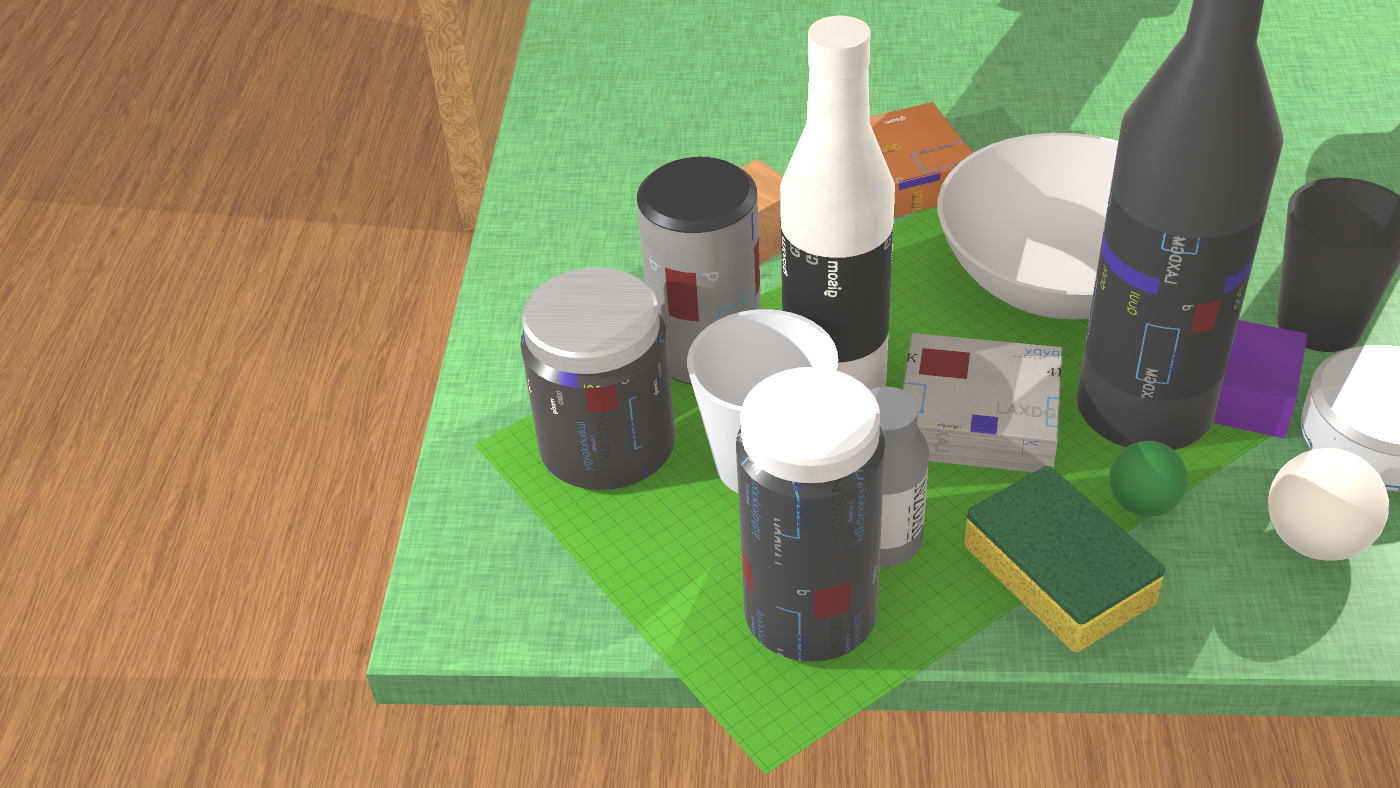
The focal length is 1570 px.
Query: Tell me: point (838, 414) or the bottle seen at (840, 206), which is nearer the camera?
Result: point (838, 414)
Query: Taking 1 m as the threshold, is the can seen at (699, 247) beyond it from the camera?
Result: no
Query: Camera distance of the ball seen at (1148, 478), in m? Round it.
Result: 0.80
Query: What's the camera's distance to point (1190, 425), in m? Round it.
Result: 0.85
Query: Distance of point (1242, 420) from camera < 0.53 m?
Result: no
